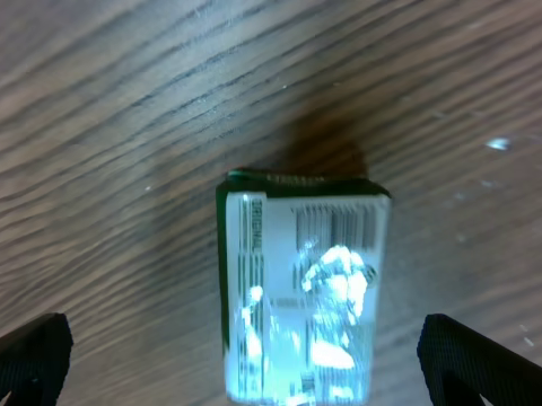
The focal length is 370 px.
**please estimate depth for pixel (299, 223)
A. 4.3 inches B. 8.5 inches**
A.

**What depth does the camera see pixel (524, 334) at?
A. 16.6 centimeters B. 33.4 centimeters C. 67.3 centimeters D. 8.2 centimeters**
A.

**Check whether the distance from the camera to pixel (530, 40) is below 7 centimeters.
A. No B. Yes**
A.

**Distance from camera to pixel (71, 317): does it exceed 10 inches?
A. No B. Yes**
A.

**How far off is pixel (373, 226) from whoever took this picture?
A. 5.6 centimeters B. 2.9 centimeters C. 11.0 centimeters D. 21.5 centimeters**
C.

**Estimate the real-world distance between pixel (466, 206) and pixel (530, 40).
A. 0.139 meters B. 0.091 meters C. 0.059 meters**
C.

